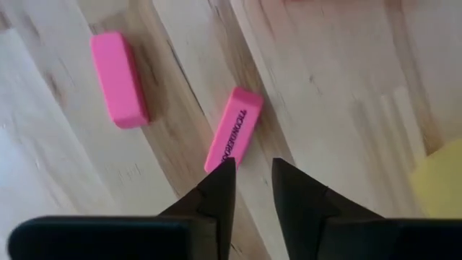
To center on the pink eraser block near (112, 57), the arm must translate left.
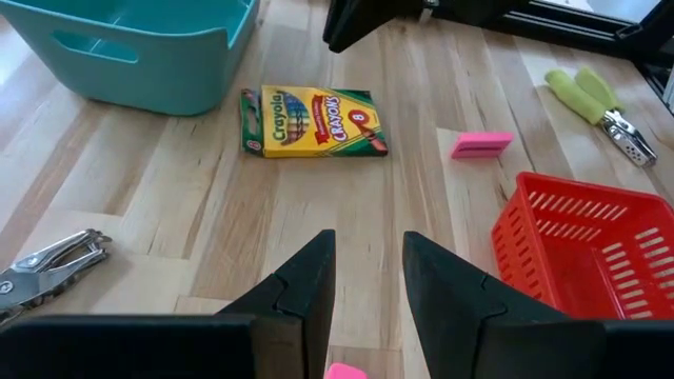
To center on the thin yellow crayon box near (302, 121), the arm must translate left.
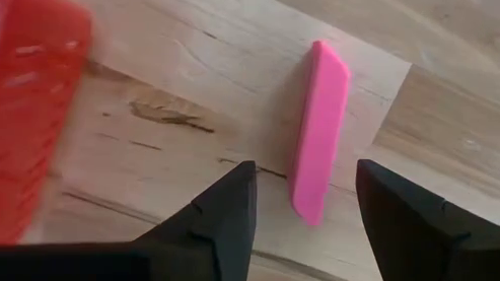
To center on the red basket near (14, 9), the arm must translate left.
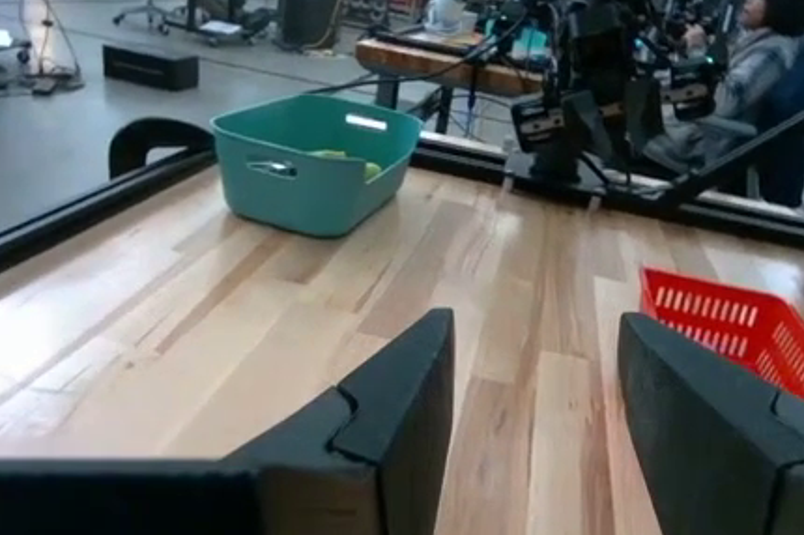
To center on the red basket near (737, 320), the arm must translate right.
